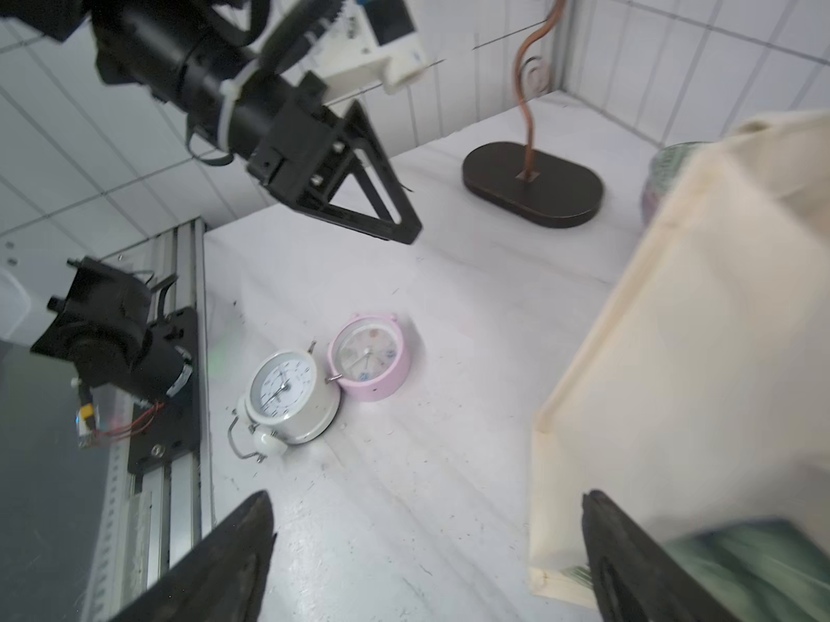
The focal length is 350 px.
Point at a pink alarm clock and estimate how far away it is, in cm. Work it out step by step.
Position in the image: (369, 357)
Edge pixels: (369, 315), (369, 400)
Apparent size = 400 - 315 = 85 px
Physical size: about 9.0 cm
Distance from the camera = focal length * physical size / apparent size = 350 * 9.0 / 85 = 37.1 cm
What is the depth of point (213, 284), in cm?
51.2
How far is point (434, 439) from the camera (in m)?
0.34
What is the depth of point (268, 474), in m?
0.34
